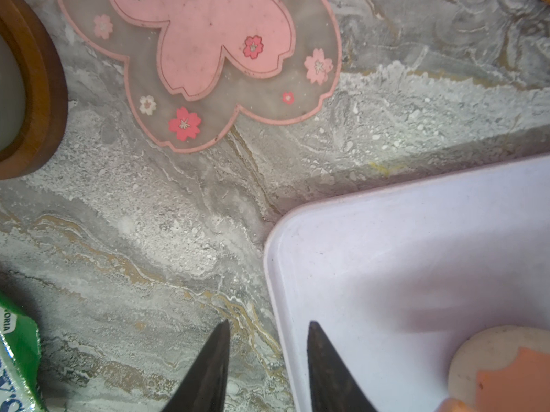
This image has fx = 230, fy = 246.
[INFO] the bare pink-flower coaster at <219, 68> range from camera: 12 centimetres.
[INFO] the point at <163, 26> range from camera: 12 centimetres.
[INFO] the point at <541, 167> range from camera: 13 centimetres.
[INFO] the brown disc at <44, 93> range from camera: 12 centimetres.
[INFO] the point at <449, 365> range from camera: 17 centimetres.
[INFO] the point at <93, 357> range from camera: 18 centimetres.
